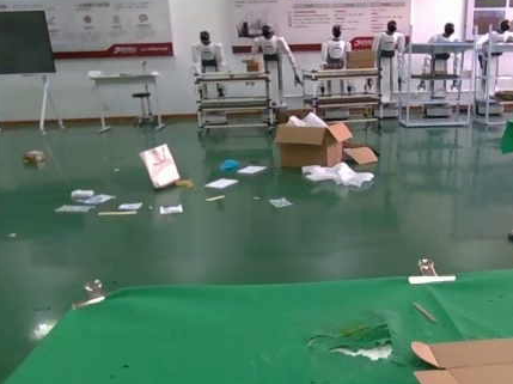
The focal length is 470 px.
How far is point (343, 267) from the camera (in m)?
2.534
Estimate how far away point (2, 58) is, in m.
6.085
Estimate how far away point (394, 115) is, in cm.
756.9
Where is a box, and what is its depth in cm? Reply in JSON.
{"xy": [305, 145], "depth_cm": 450.8}
